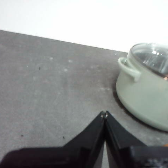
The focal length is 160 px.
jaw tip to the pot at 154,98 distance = 23 cm
